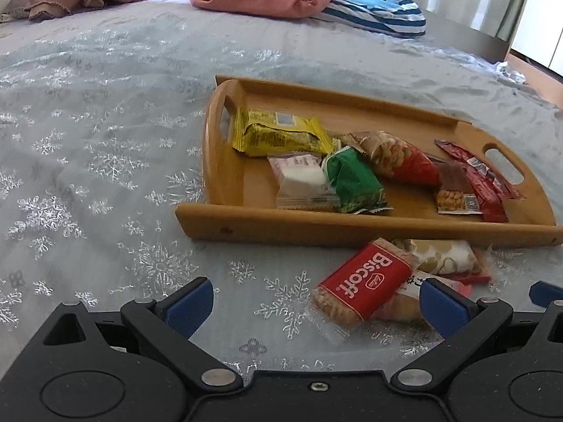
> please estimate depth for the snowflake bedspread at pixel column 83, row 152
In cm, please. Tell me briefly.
23.3 cm or so.
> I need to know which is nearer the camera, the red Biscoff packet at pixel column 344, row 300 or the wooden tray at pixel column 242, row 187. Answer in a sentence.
The red Biscoff packet is closest.
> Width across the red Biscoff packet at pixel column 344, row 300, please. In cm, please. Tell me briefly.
Around 3.3 cm across.
